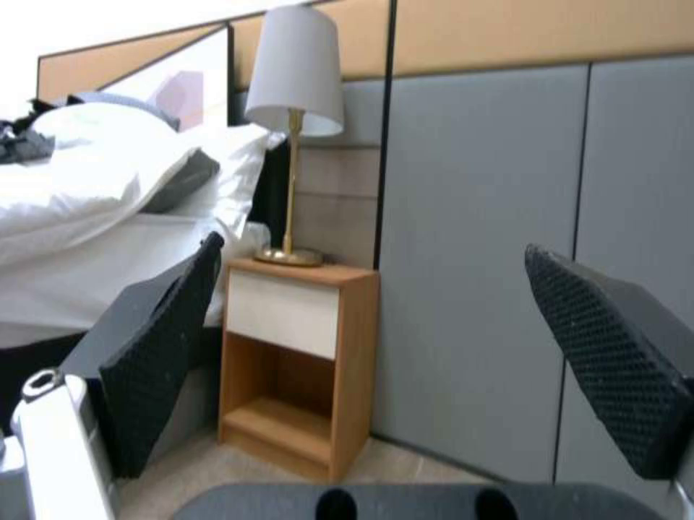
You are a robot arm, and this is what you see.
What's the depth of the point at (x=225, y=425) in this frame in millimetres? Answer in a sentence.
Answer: Relative to the camera, the point at (x=225, y=425) sits at a depth of 1024mm.
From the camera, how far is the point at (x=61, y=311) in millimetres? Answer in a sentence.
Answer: The camera sees the point at (x=61, y=311) at a depth of 666mm.
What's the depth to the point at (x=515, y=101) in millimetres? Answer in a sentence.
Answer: The estimated depth of the point at (x=515, y=101) from the camera is 969mm.
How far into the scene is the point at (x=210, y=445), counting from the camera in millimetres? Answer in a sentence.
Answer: The camera's distance to the point at (x=210, y=445) comes out to 991mm.
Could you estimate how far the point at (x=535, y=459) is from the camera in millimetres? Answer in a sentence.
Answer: The distance between the lens and the point at (x=535, y=459) is 977mm.
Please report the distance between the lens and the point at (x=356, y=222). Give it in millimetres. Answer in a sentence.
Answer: Looking through the camera, the point at (x=356, y=222) is about 1177mm away.
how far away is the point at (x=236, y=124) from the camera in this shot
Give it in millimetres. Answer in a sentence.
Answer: Seen from the camera, the point at (x=236, y=124) lies at a depth of 1338mm.
